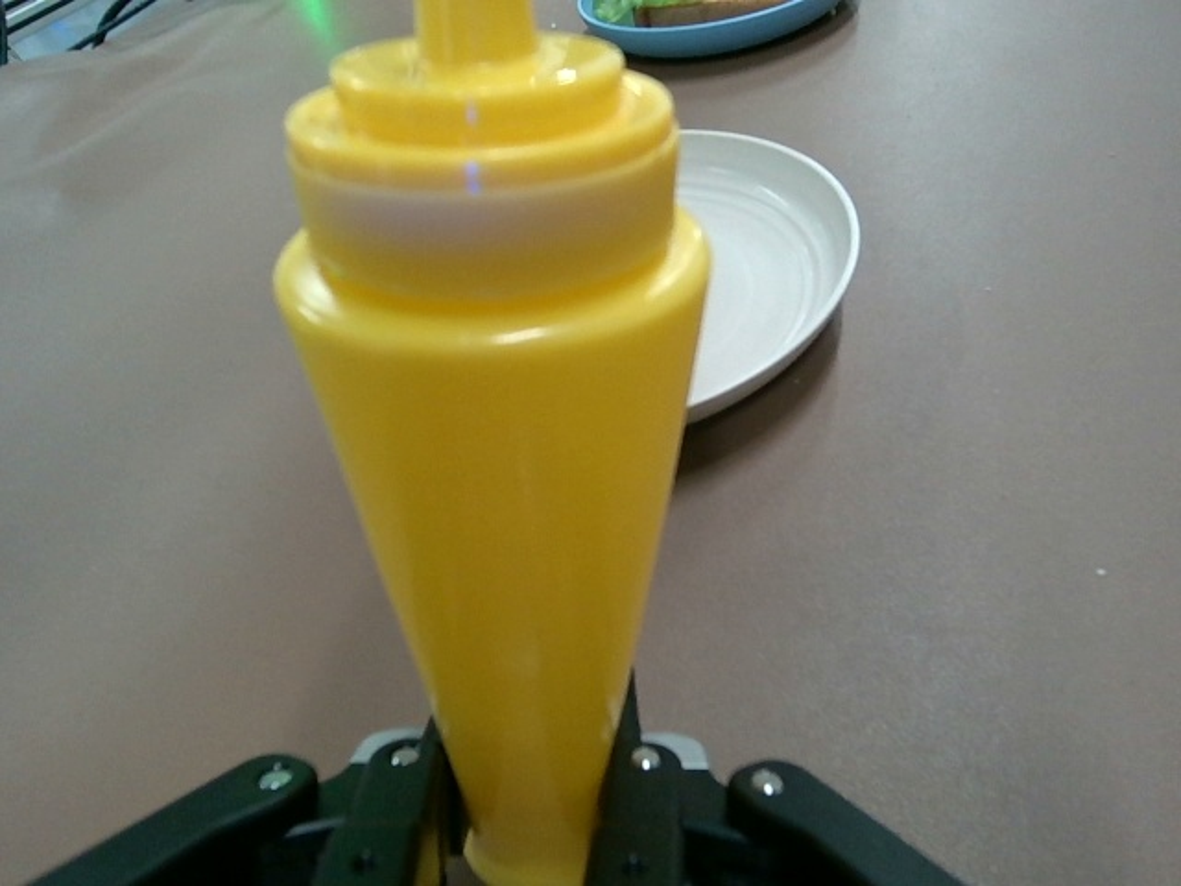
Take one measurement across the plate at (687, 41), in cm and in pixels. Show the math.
Real size ≈ 13.7 cm
Edge pixels: (589, 29), (796, 29)
Apparent size = 796 - 589 = 207 px
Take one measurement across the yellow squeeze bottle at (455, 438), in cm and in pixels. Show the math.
Real size ≈ 3.9 cm
Edge pixels: (329, 429), (676, 455)
Apparent size = sqrt((676 - 329)^2 + (455 - 429)^2) = 348 px
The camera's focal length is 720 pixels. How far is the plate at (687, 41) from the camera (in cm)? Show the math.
Distance = focal length * real size / apparent size = 720 * 13.7 / 207 = 47.7 cm
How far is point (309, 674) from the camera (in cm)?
21.5
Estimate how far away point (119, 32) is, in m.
0.842
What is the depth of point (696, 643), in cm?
19.7
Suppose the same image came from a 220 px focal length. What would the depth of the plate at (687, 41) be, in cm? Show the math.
Distance = focal length * real size / apparent size = 220 * 13.7 / 207 = 14.6 cm
